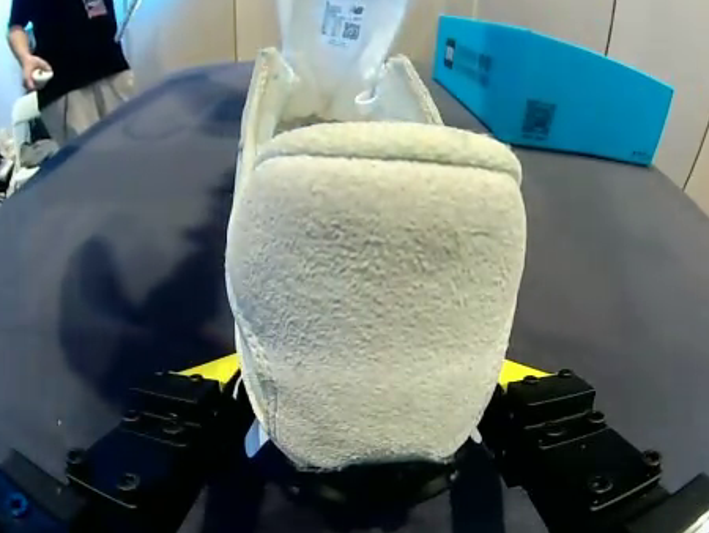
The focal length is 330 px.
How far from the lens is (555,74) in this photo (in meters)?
0.276

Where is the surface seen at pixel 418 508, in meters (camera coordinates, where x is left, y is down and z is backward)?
(-0.023, 0.093, -0.100)

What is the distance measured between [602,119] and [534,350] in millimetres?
361

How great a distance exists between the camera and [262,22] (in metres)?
1.380

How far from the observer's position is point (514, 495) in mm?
99

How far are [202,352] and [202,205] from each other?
0.436ft

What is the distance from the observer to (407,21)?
1284mm

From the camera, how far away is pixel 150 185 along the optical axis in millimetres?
259

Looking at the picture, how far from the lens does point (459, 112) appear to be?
424 millimetres

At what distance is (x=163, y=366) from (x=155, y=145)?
0.303 m

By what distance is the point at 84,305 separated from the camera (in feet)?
0.515

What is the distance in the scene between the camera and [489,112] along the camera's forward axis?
1.220ft

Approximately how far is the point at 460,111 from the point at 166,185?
0.399 meters

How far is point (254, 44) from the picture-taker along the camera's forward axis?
1.486 metres

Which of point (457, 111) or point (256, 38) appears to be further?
point (256, 38)

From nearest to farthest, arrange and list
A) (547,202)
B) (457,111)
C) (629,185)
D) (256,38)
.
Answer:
1. (547,202)
2. (629,185)
3. (457,111)
4. (256,38)

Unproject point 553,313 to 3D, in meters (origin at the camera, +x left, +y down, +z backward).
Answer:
(-0.116, 0.030, -0.168)

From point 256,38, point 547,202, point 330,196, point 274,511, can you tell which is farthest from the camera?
point 256,38

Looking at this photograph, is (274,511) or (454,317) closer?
(454,317)

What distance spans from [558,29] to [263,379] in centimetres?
203.7

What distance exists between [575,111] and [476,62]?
0.162 m

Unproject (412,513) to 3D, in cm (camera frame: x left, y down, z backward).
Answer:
(-2.0, 9.4, -9.8)

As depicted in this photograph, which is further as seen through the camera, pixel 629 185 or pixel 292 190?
pixel 629 185
